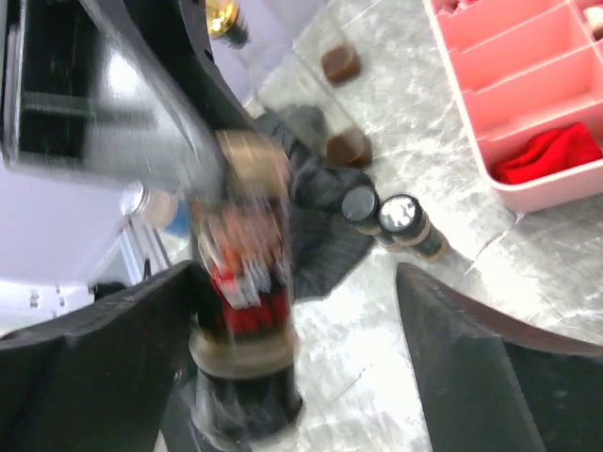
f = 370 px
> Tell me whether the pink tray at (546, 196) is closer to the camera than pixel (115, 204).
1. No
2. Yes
2. Yes
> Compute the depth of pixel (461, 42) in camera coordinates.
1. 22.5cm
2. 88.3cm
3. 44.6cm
3. 44.6cm
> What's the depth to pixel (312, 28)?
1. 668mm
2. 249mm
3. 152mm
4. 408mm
1. 668mm
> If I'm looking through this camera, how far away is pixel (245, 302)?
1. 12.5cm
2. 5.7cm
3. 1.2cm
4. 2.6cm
1. 12.5cm
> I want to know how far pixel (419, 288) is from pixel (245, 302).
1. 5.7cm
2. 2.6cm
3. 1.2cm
1. 5.7cm
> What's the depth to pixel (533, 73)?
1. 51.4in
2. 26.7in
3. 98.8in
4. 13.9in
4. 13.9in
